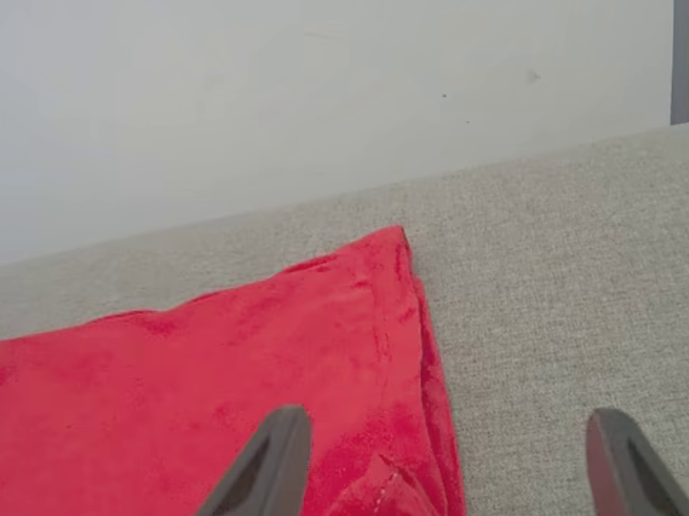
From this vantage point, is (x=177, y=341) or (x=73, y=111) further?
(x=73, y=111)

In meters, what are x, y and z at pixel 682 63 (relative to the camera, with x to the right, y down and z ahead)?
(0.247, -0.143, 0.500)

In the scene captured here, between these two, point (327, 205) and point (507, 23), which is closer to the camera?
point (327, 205)

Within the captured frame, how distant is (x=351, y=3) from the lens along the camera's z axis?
487 mm

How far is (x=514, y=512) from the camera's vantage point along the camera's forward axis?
192 millimetres

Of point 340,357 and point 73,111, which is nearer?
point 340,357

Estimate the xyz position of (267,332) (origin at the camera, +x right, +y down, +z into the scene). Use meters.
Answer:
(-0.028, 0.029, 0.276)

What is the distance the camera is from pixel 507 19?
1.590 ft

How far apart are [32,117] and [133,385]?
344 mm

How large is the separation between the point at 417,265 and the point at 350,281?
0.03 meters

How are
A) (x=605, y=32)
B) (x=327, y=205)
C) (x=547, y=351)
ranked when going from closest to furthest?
(x=547, y=351)
(x=327, y=205)
(x=605, y=32)

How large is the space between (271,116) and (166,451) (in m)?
0.34

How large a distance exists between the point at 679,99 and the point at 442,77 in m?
0.18

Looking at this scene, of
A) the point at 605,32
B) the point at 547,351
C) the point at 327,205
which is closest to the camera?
the point at 547,351

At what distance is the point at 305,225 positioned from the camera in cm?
34.8

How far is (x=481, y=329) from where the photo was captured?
251mm

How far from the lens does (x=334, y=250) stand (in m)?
0.32

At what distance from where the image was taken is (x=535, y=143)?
21.33 inches

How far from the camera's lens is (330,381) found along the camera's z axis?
247 mm

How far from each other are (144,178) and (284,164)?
109 millimetres

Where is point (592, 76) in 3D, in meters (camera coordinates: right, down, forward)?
(0.181, -0.133, 0.507)

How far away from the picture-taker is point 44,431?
27.2cm

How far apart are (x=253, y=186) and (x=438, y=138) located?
0.495ft
